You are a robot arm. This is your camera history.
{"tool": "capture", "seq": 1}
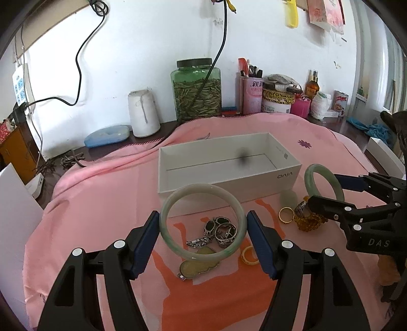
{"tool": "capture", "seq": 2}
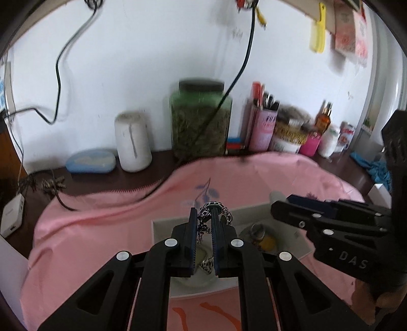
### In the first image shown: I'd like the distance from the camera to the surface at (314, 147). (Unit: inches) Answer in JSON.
{"estimate_in": 11.5}

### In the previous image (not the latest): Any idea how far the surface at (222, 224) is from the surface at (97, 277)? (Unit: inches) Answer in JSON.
{"estimate_in": 6.6}

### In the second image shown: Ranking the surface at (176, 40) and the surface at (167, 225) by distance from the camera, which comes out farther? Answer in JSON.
{"estimate": "surface at (176, 40)"}

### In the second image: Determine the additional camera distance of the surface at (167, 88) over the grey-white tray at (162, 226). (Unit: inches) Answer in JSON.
{"estimate_in": 4.0}

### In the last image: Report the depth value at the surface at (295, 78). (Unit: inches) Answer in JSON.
{"estimate_in": 12.6}

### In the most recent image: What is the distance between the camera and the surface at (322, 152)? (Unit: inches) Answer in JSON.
{"estimate_in": 16.3}

